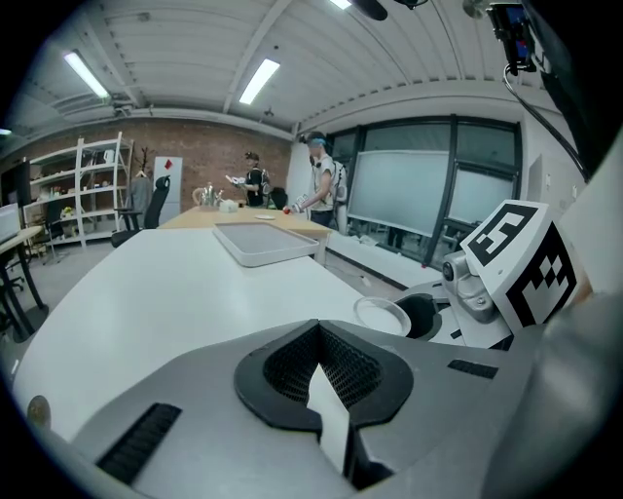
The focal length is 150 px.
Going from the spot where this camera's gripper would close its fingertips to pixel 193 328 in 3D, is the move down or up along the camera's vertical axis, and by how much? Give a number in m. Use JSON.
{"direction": "down", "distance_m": 0.054}

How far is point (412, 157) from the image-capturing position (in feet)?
5.858

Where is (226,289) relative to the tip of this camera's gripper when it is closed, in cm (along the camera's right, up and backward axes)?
(-17.0, -2.3, -12.5)

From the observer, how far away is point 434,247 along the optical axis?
1638mm

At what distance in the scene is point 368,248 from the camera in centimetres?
231.1

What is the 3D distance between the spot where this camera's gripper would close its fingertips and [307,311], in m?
0.129

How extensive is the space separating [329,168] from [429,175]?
1.513 meters

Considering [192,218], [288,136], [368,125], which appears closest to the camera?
[192,218]

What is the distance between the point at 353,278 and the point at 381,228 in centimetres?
100.7

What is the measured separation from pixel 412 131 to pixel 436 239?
5.773ft

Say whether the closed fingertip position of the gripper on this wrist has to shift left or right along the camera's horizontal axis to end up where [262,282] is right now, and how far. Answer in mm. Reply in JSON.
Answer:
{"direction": "left", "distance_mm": 116}

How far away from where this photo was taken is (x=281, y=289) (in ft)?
0.883

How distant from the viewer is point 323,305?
24.7 centimetres

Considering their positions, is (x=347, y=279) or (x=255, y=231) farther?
(x=347, y=279)

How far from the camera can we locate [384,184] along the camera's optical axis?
2.205 metres

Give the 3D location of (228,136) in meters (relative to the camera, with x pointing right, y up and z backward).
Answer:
(-2.009, 2.521, -2.593)

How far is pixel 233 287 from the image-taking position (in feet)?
0.804

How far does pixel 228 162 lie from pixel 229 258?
3.664m

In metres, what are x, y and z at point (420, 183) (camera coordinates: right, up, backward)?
(1.497, 0.925, -1.782)

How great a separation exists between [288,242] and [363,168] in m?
2.610

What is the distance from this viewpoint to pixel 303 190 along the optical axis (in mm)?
3349

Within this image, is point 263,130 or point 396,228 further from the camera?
point 263,130

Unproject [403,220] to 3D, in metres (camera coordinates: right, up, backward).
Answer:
(1.334, 0.412, -2.057)

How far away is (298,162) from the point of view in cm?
339.6

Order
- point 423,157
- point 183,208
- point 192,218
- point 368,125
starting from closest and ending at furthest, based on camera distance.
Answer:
point 192,218 → point 423,157 → point 368,125 → point 183,208

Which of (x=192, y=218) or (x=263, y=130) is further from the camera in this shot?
(x=263, y=130)

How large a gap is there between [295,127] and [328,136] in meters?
0.927
